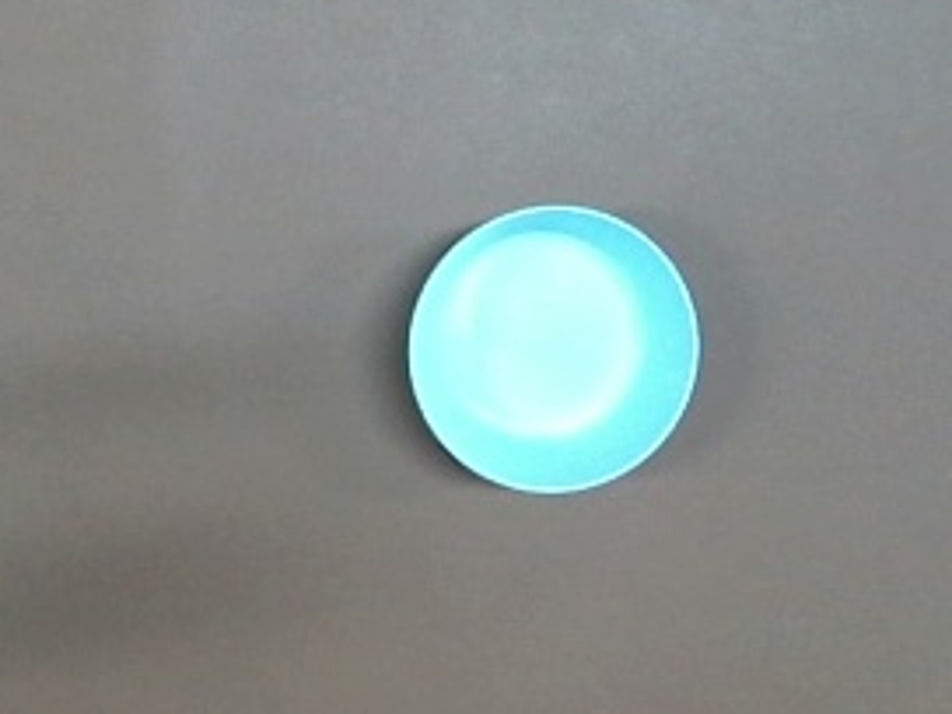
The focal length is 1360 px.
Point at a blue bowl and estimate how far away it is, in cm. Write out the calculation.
Location: (554, 330)
Opposite edges: (411, 350), (698, 350)
Size in pixels = 698 − 411 = 287 px
Physical size ≈ 12.2 cm
Distance from the camera = focal length × physical size / size in pixels = 1360 × 12.2 / 287 = 57.8 cm
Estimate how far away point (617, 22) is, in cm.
58.5
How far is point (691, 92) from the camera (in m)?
0.59
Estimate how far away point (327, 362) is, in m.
0.60
